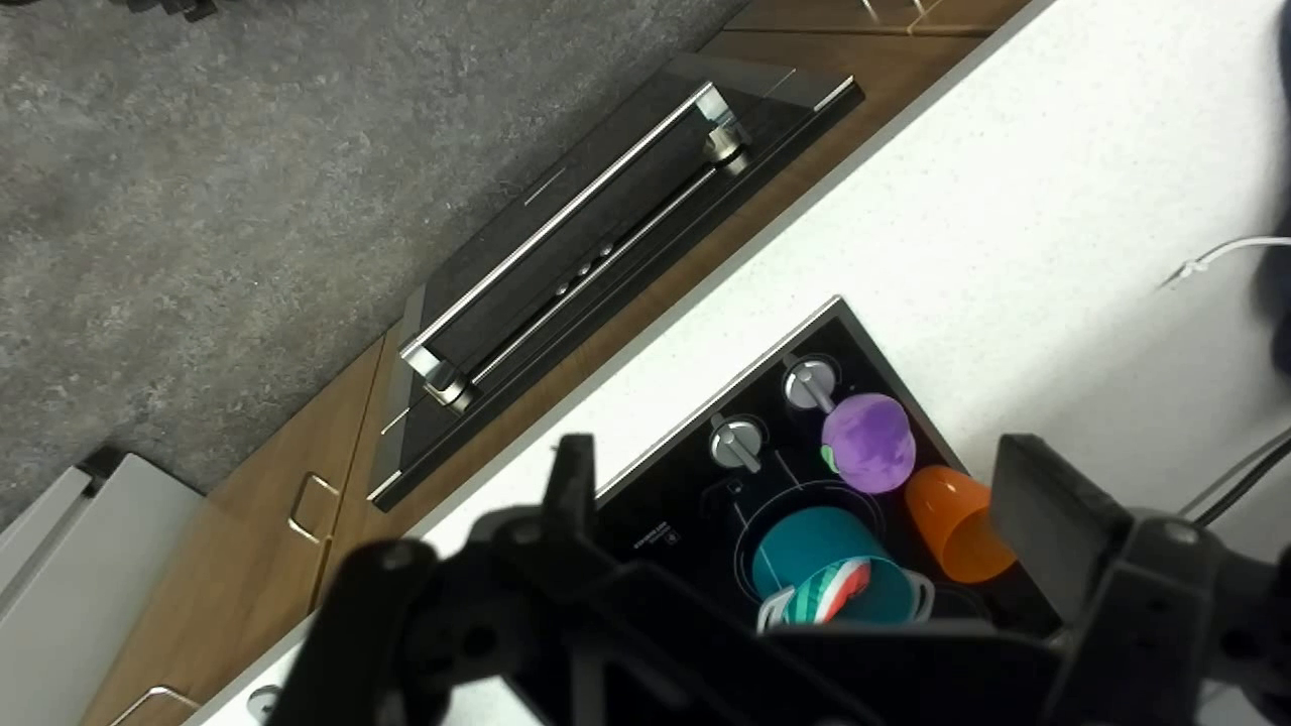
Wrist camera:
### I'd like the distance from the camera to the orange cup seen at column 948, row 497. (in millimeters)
580 mm

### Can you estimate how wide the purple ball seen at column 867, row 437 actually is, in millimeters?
67 mm

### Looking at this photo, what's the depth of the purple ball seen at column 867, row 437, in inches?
21.2 in

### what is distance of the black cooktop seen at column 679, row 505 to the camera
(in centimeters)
60.2 cm

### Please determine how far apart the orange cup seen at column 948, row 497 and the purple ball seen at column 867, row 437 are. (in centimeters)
10.0 cm

